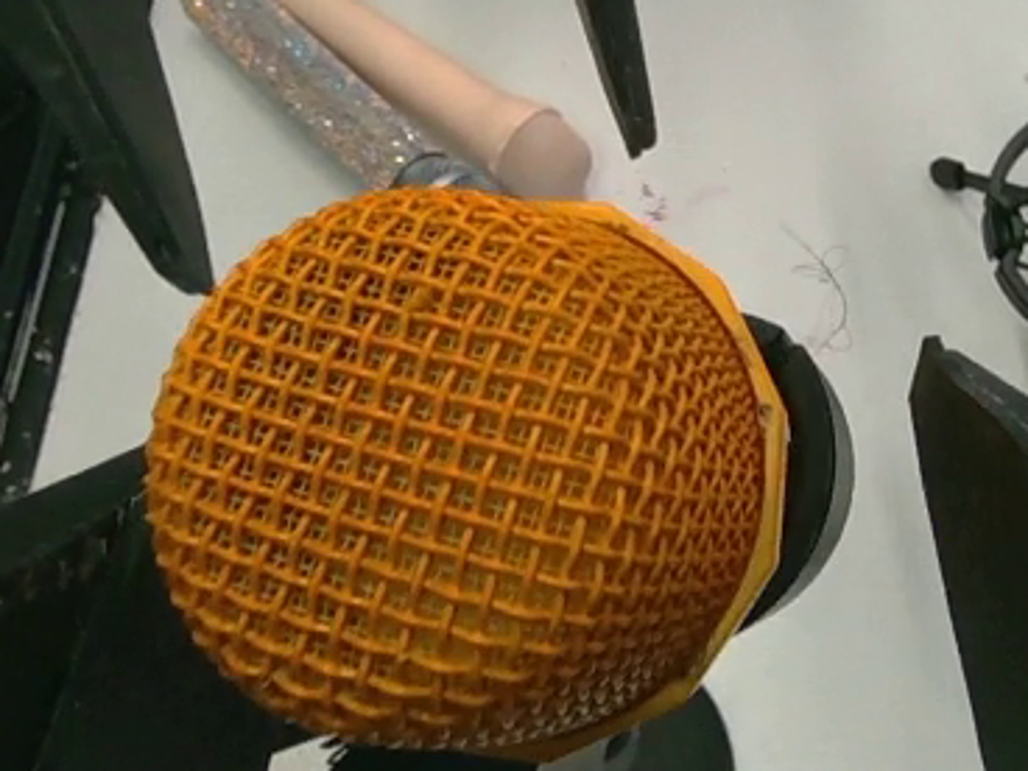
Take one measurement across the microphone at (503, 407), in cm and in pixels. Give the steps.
Actual size ≈ 4.0 cm
Edge pixels: (472, 750), (522, 202)
Size in pixels = √((522 − 472)² + (750 − 202)²) = 550 px
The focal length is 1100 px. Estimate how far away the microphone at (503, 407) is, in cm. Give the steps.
Depth = focal length × actual size ÷ size in pixels = 1100 × 4.0 ÷ 550 = 8.0 cm
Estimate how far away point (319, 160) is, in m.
0.577
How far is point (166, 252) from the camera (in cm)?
16.0
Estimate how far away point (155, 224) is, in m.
0.157
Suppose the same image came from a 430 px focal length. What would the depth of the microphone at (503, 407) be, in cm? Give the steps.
Depth = focal length × actual size ÷ size in pixels = 430 × 4.0 ÷ 550 = 3.1 cm
